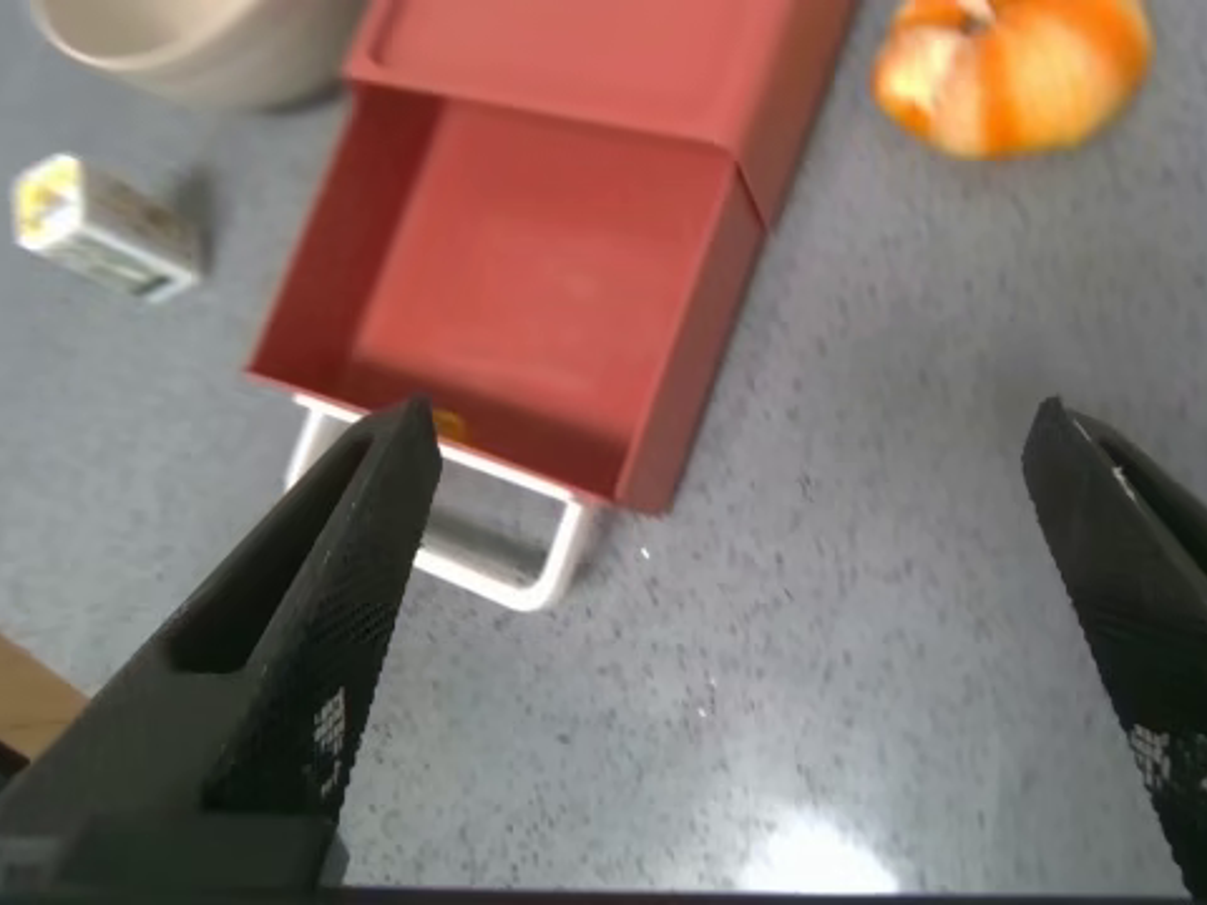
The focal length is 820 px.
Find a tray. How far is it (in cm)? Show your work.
Location: (524, 277)
Edges: (329, 173), (734, 324)
Size in pixels = sqrt((734 - 329)**2 + (324 - 173)**2) = 432 px
Physical size ~ 20.5 cm
Depth = focal length * physical size / size in pixels = 820 * 20.5 / 432 = 38.9 cm
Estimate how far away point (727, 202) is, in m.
0.316
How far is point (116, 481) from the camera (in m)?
0.468
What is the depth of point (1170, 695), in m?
0.089
